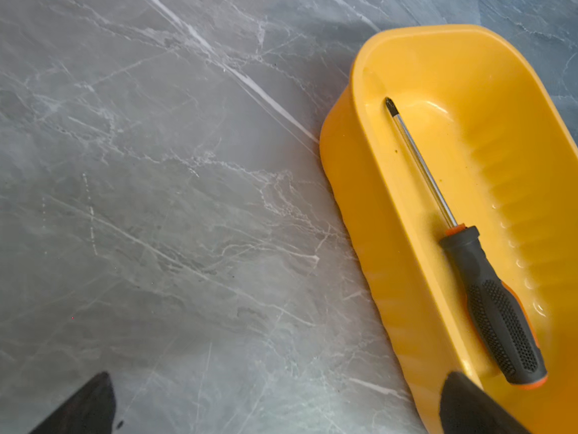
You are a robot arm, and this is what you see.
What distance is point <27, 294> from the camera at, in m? 0.151 metres.
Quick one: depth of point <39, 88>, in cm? 17.4 centimetres.
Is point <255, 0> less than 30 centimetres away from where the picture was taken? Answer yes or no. Yes.
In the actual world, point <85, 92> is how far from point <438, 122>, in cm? 25.5 centimetres.
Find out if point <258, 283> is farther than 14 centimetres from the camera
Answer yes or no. Yes.
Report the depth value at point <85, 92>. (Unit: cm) 18.2 centimetres.
